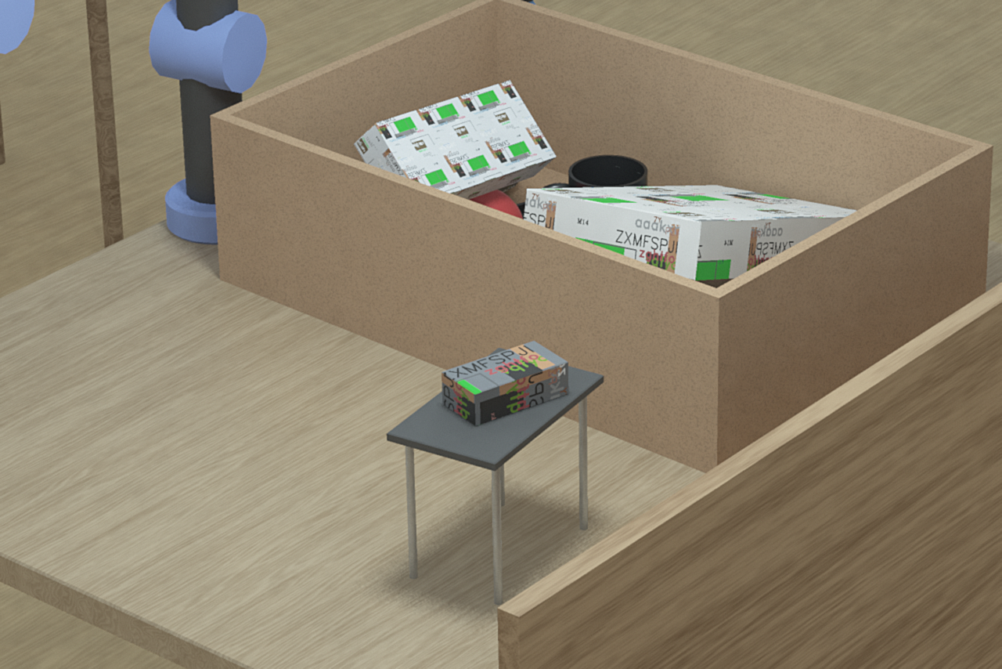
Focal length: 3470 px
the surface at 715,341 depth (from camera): 2.89 metres
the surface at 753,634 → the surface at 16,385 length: 0.77 metres
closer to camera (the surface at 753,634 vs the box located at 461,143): the surface at 753,634
